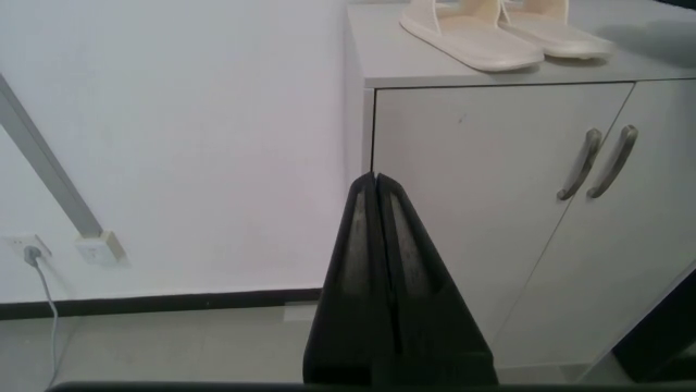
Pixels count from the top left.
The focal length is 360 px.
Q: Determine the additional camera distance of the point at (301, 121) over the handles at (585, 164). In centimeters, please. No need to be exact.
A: 21
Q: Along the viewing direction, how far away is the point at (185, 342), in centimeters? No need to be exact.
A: 74
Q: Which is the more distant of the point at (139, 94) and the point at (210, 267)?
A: point at (210, 267)
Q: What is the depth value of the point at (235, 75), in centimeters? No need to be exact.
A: 49
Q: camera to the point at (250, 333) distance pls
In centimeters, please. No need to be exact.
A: 76
